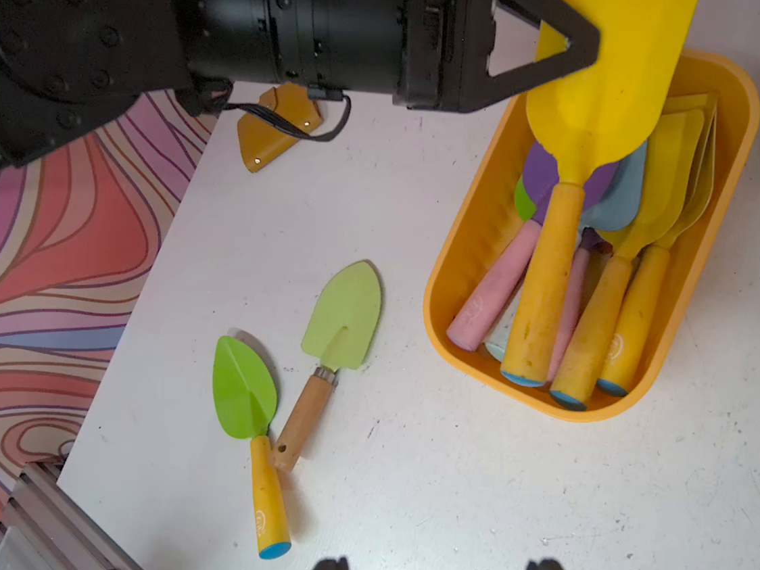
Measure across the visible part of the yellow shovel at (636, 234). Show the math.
Physical size ≈ 21.2 cm
Opposite edges: (556, 400), (696, 110)
Size in pixels = √((696 - 556)² + (400 - 110)²) = 322 px
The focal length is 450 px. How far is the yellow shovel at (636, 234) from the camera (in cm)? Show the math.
Depth = focal length · physical size / size in pixels = 450 · 21.2 / 322 = 29.6 cm
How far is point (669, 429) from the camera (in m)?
0.315
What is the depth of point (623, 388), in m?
0.295
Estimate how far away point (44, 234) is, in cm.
52.4
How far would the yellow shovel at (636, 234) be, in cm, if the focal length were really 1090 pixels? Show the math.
Depth = focal length · physical size / size in pixels = 1090 · 21.2 / 322 = 71.8 cm
